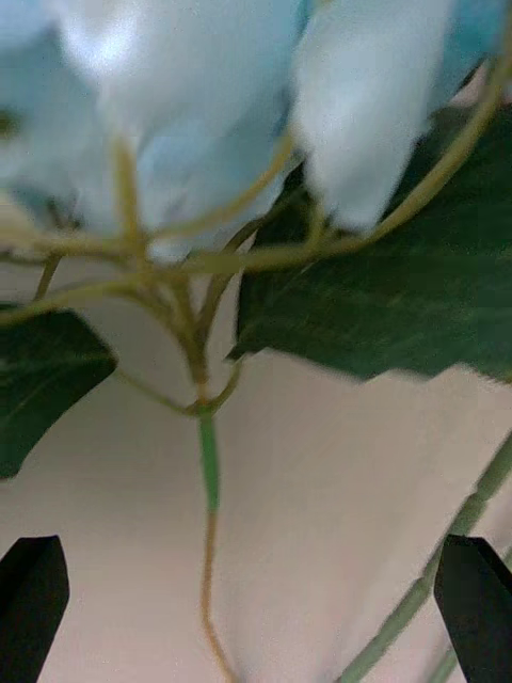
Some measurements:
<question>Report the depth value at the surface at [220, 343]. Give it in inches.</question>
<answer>4.6 inches</answer>
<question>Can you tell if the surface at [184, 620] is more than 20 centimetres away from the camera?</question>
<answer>no</answer>
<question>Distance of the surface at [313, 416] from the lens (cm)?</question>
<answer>13.0 centimetres</answer>
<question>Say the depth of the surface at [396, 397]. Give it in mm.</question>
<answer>135 millimetres</answer>
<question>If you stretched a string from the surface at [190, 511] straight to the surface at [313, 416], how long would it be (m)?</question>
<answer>0.049 metres</answer>
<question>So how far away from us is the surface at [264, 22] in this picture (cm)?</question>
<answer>6.3 centimetres</answer>
